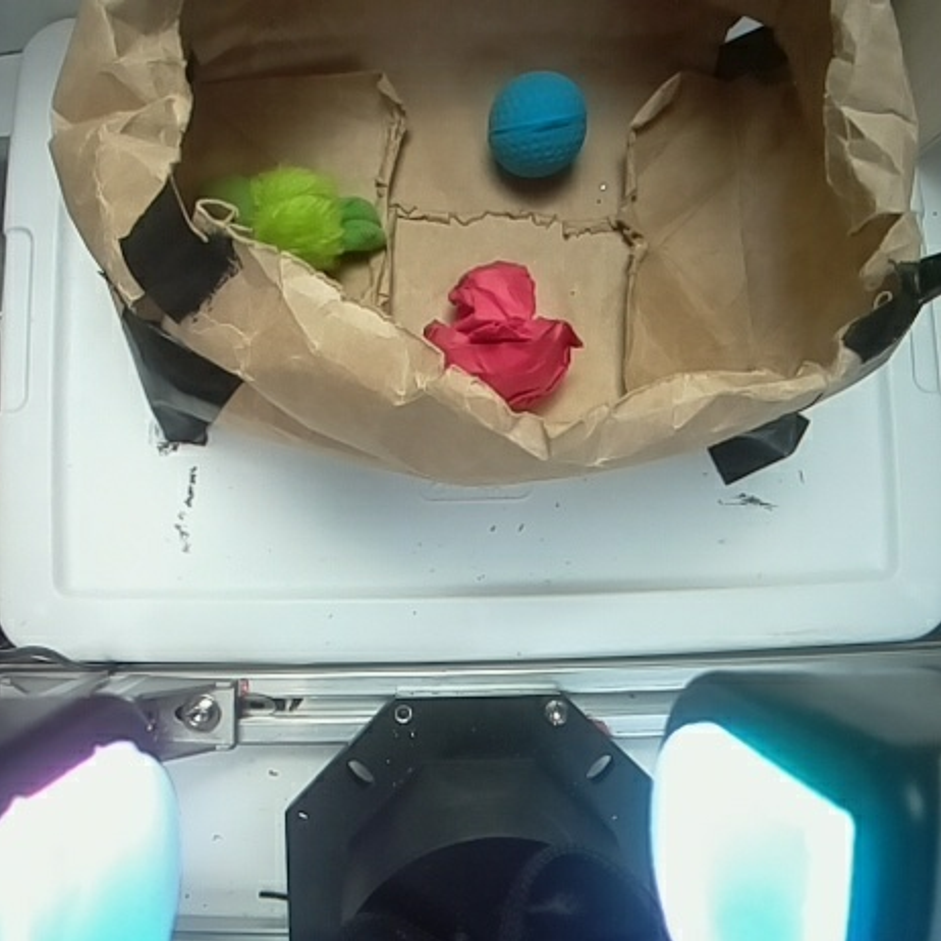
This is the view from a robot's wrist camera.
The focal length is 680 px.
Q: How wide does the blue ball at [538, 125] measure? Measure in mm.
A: 39 millimeters
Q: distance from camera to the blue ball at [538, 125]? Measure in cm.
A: 26 centimeters
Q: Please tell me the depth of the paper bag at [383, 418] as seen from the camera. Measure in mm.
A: 175 millimeters
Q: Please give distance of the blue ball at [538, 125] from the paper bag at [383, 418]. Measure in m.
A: 0.17 meters
